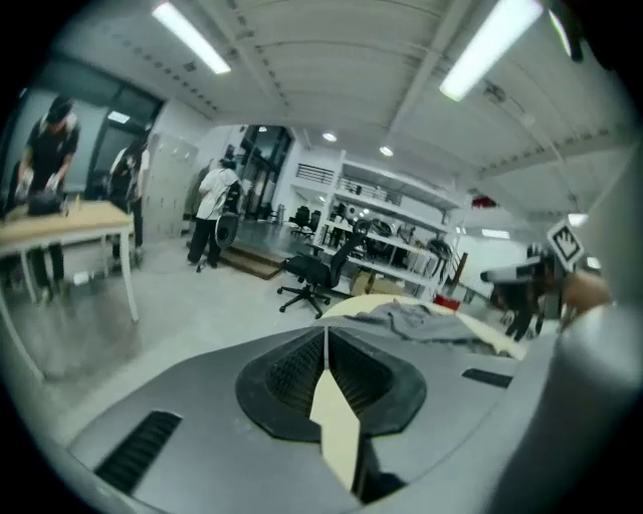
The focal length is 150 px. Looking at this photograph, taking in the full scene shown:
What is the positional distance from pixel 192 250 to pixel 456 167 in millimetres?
4411

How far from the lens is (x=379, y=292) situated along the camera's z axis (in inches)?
74.82

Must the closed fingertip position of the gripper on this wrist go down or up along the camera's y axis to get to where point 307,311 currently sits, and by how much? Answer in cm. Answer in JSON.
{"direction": "down", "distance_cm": 58.8}

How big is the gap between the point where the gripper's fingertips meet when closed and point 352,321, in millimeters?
335

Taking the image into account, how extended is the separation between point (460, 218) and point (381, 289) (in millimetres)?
1592

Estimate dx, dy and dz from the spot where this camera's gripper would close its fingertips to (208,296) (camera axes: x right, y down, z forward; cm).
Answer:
(-122.4, 38.2, 120.7)

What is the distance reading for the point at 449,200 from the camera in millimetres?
1654

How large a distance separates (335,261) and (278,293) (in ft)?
2.864

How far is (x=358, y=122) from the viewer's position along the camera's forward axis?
2.022 meters

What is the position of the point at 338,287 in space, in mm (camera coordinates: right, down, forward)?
(172, 465, 2108)

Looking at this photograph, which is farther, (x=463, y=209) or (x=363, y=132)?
(x=363, y=132)

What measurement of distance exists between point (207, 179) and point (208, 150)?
6.672 ft

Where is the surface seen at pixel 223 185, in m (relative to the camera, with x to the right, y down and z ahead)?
(-1.296, -0.883, 1.614)

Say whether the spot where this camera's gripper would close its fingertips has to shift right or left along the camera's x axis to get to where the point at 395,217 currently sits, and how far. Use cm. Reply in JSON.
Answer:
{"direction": "right", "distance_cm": 108.9}

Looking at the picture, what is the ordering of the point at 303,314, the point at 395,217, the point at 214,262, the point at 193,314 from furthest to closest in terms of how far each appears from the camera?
1. the point at 395,217
2. the point at 214,262
3. the point at 303,314
4. the point at 193,314

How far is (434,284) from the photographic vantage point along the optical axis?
187.1 cm

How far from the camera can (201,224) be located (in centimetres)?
166.5

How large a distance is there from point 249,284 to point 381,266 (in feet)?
5.747

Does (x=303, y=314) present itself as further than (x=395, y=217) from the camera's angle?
No

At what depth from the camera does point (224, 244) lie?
1830mm

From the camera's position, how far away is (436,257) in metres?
1.792

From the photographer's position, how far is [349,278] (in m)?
2.468

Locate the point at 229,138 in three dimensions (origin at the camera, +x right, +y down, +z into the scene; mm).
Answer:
(-2457, -2988, 2920)

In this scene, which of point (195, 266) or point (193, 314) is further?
point (195, 266)

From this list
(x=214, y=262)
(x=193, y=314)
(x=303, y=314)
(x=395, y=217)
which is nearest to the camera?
(x=193, y=314)

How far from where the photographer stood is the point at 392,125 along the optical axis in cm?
169.8

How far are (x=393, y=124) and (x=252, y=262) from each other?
2.945 meters
